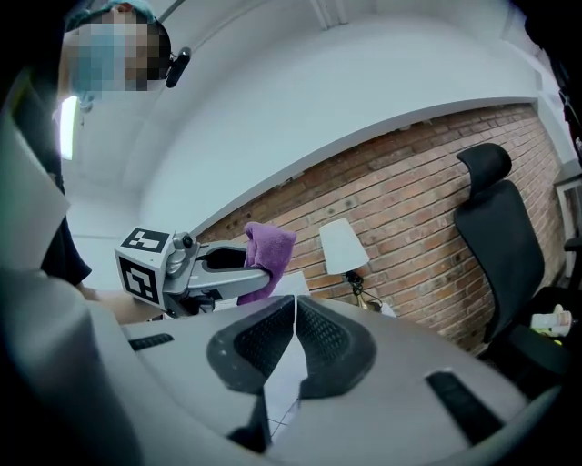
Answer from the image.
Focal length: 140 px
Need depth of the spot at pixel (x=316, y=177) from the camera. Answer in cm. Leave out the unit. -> 65
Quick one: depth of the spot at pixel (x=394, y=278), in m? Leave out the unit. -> 0.49
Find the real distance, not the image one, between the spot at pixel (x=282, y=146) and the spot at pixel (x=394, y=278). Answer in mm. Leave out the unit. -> 766
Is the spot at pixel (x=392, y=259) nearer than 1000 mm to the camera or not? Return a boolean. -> true
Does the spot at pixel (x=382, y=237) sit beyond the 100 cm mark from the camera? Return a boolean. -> false
